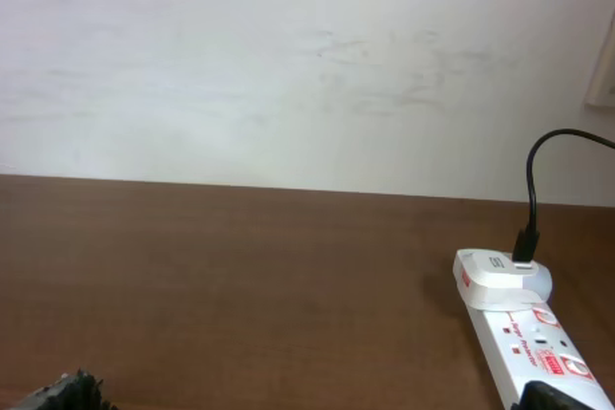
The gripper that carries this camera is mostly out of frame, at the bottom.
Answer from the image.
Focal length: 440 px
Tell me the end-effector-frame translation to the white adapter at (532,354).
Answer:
right: 6.2 inches, then down: 5.3 inches, then forward: 7.1 inches
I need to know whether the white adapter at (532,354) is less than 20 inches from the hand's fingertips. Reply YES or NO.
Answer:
YES
